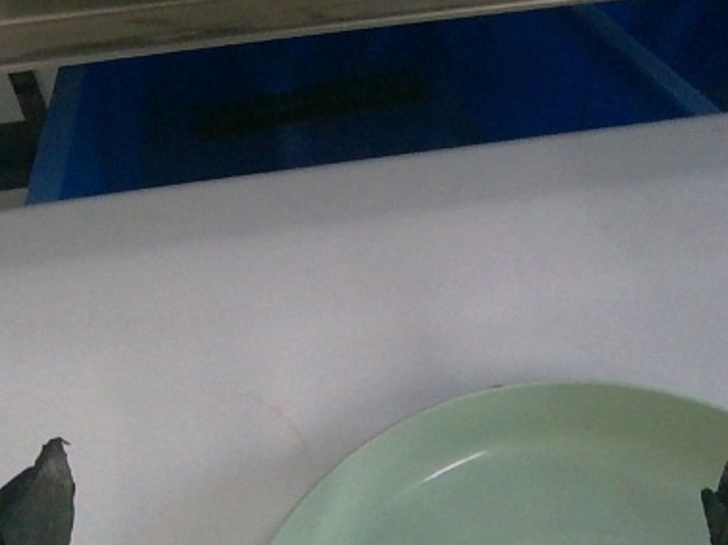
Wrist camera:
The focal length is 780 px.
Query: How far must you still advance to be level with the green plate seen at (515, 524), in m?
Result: Close to 0.071 m.
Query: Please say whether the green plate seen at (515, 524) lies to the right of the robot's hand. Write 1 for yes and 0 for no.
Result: 1
